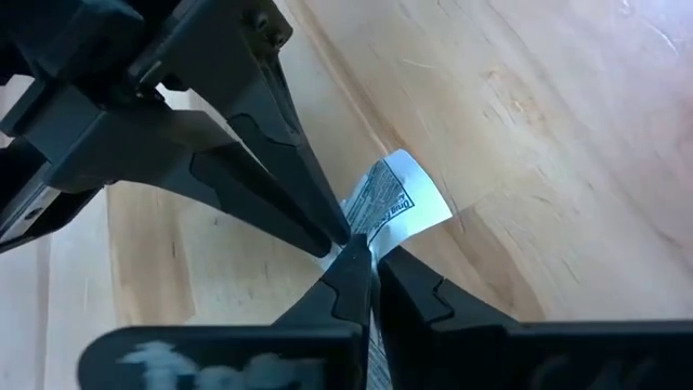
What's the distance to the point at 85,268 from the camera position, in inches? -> 6.9 in
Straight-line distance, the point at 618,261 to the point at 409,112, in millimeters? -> 78 mm
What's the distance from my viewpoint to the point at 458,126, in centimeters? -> 12.2 cm
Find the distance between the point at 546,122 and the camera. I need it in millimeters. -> 110 mm
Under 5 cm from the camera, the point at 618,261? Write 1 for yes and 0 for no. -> 0
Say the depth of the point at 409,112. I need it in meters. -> 0.132 m
